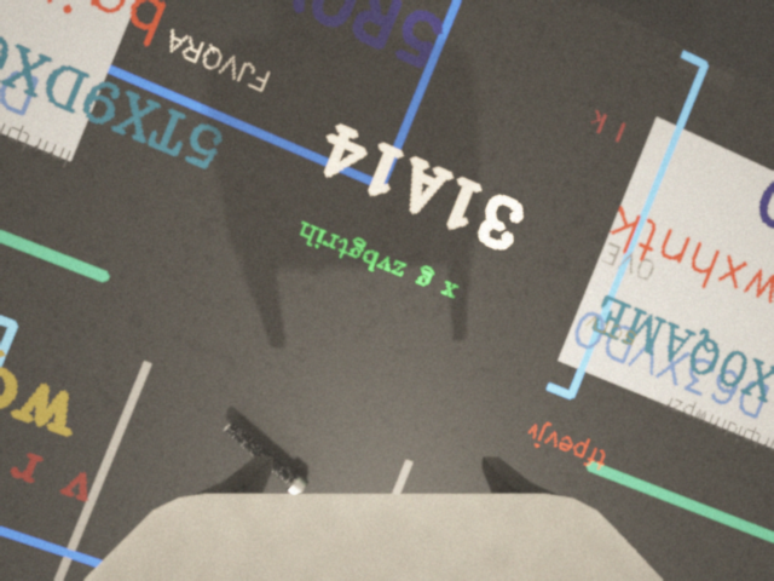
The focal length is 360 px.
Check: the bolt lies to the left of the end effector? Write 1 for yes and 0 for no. 1
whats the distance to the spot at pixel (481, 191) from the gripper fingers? Right now, the spot at pixel (481, 191) is 12.9 centimeters from the gripper tips.
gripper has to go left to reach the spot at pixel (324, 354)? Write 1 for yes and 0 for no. 1
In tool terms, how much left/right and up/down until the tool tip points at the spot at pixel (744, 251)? To point right at the spot at pixel (744, 251), I need to shift 18.6 centimeters right and 8.2 centimeters up.
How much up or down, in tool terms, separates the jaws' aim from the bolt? In the gripper frame, the vertical correction needed to align with the bolt is 2.0 centimeters down.
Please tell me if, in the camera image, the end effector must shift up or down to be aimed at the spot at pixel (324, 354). To point right at the spot at pixel (324, 354), the image-frame shift for the gripper is up.
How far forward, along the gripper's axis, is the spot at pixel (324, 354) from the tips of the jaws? Moving straight along its axis, the tool tip reaches the level of the spot at pixel (324, 354) after 4.1 centimeters.
